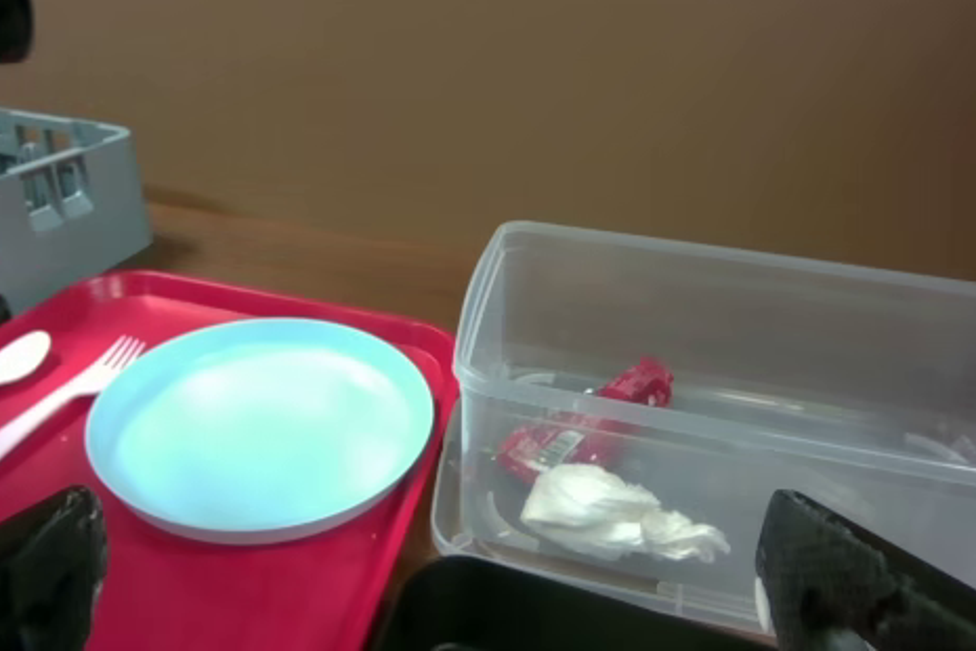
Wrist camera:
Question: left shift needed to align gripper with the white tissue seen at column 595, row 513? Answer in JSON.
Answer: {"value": false}

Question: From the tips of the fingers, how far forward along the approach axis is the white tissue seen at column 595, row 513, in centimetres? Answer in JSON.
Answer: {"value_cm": 15.3}

